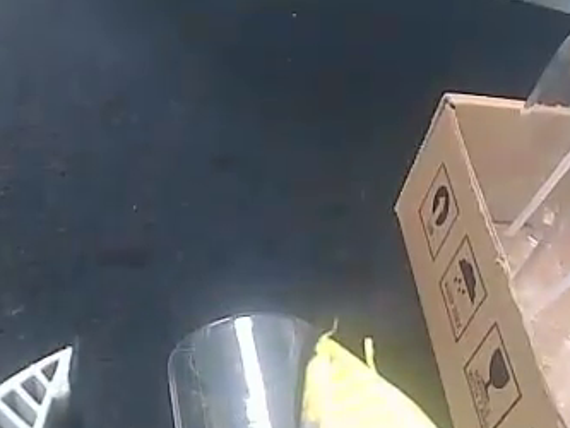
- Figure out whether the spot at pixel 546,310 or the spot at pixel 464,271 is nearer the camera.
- the spot at pixel 464,271
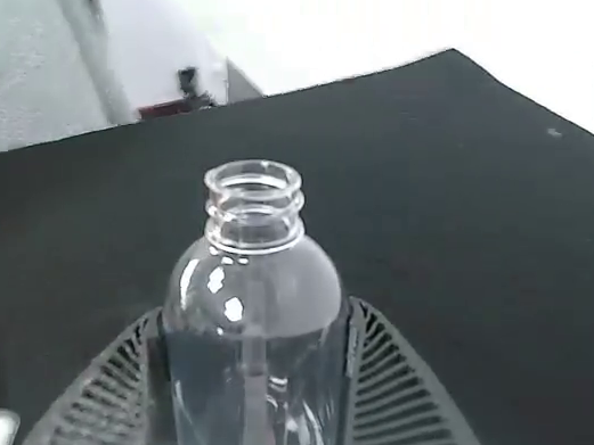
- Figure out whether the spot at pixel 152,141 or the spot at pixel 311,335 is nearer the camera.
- the spot at pixel 311,335
